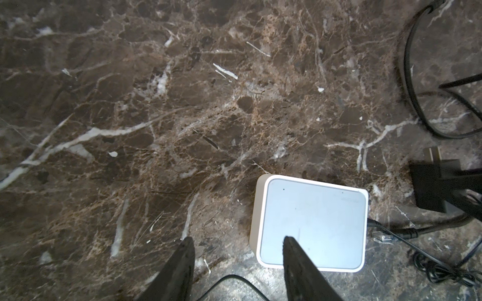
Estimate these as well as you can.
In a mirror-image copy of this picture, where would the black adapter plug be relative to the white switch: left or right?
A. right
B. left
=> B
If the right side of the image is trimmed away right up to the gripper, is the black adapter plug removed?
A. no
B. yes
=> B
From the camera's view, which way would the white switch have to be slid to move it toward the gripper, left or right?
A. right
B. left
=> B
